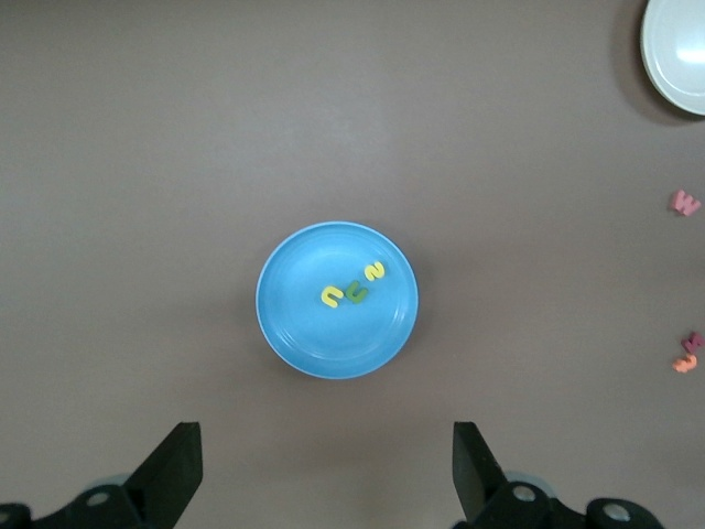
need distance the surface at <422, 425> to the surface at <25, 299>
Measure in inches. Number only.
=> 20.9
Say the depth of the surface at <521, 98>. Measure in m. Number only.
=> 0.521
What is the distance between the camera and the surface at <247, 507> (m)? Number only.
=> 0.586
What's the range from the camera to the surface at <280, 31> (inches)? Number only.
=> 19.2
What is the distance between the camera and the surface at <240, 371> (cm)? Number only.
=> 55.3
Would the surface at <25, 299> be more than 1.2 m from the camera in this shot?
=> no
